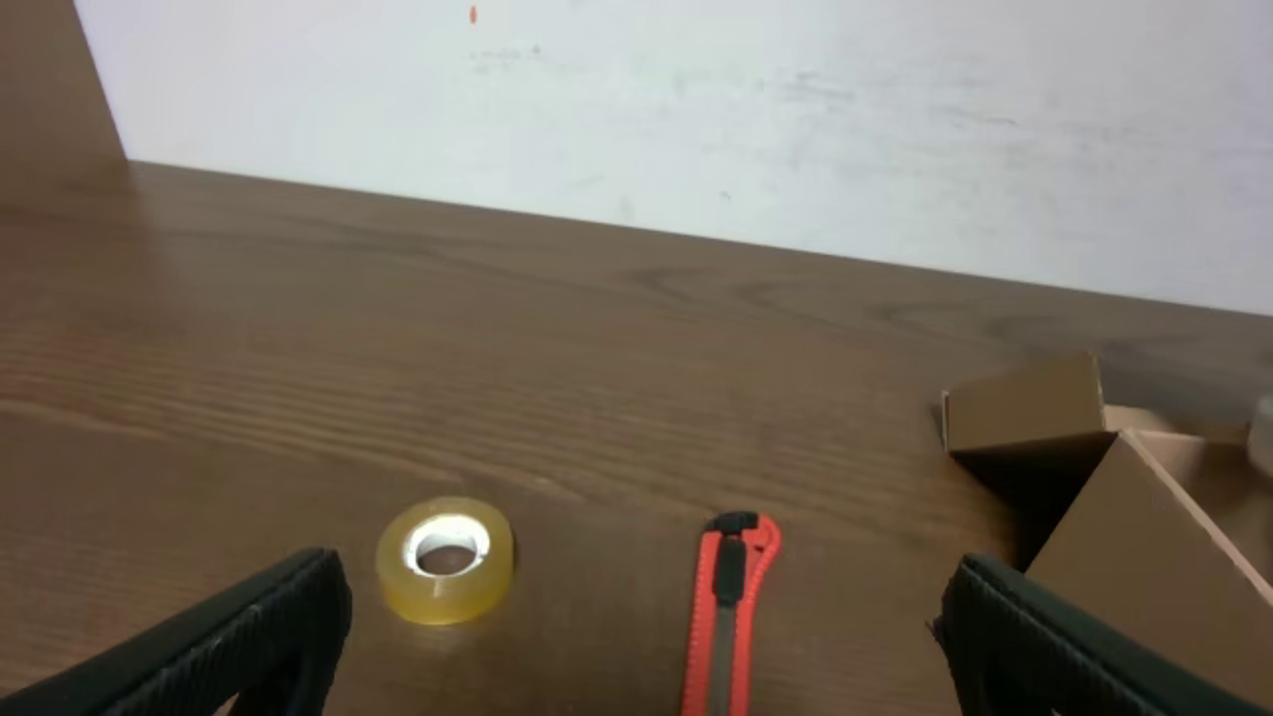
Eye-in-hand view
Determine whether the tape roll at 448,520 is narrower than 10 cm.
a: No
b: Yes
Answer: b
